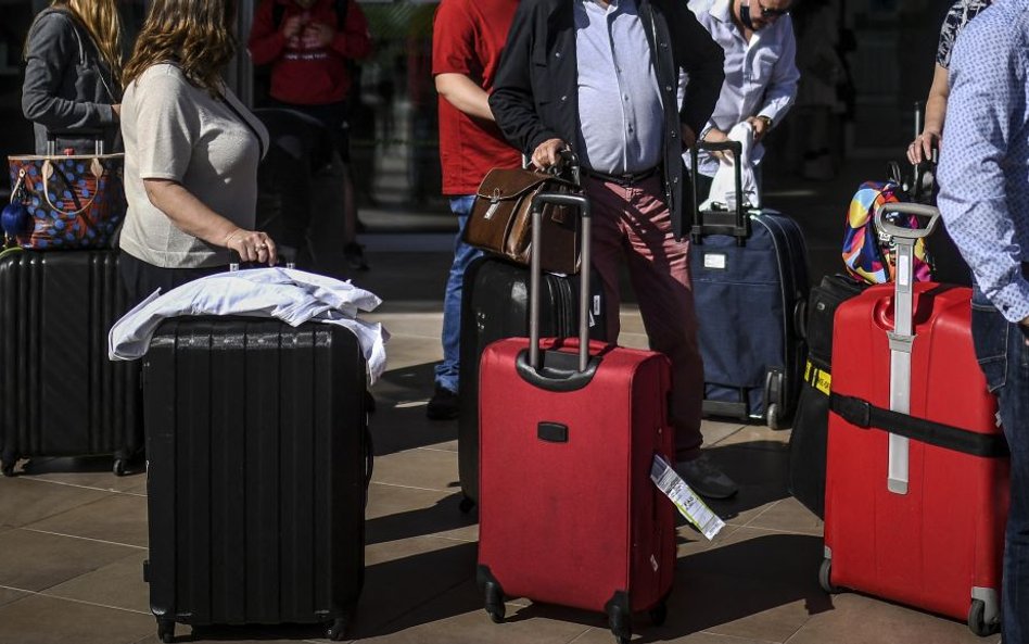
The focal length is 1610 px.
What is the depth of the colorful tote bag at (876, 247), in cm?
514.1
